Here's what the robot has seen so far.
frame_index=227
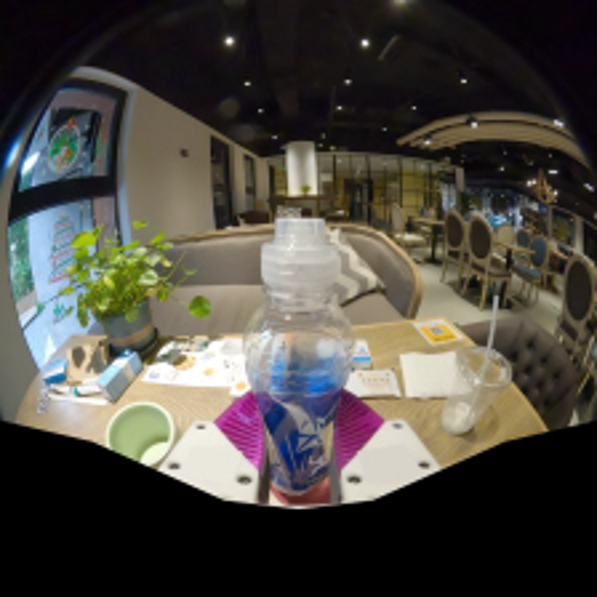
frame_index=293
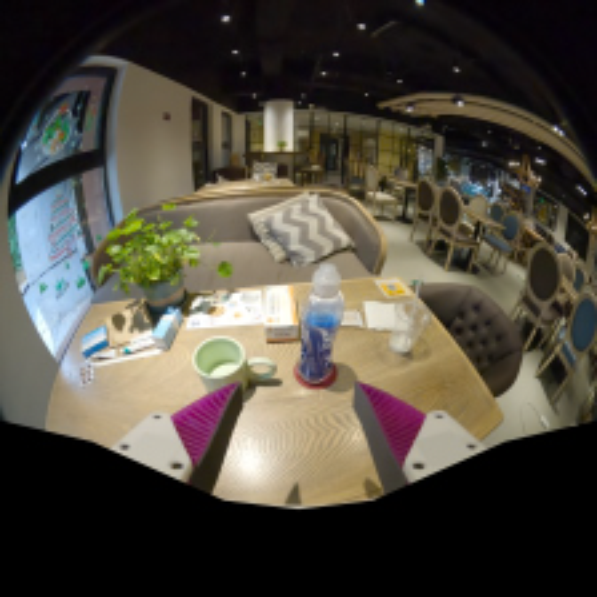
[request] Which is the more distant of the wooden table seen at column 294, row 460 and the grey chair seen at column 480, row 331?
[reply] The grey chair sits farther back.
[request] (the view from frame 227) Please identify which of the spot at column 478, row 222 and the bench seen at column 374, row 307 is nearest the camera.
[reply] The bench seen at column 374, row 307, I think.
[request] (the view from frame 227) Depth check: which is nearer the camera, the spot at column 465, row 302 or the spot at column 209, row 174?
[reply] Should be the spot at column 465, row 302.
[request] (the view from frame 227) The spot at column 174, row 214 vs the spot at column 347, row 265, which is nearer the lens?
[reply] The spot at column 347, row 265 is in front.
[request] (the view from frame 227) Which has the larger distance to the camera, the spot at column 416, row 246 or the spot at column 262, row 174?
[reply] The spot at column 262, row 174 is more distant.
